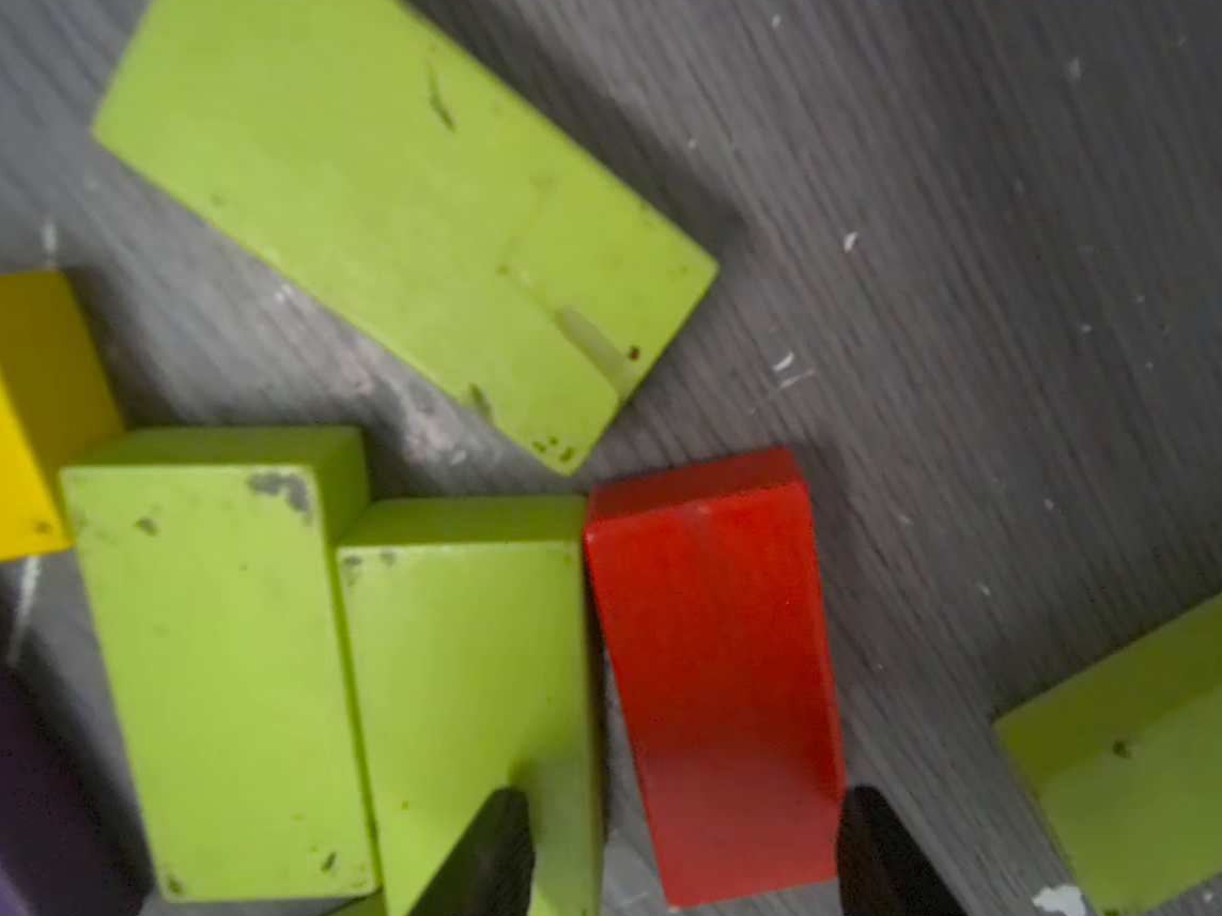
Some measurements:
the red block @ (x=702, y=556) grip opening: 2.8 cm.
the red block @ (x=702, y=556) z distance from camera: 8.9 cm.
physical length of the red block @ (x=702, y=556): 5.9 cm.
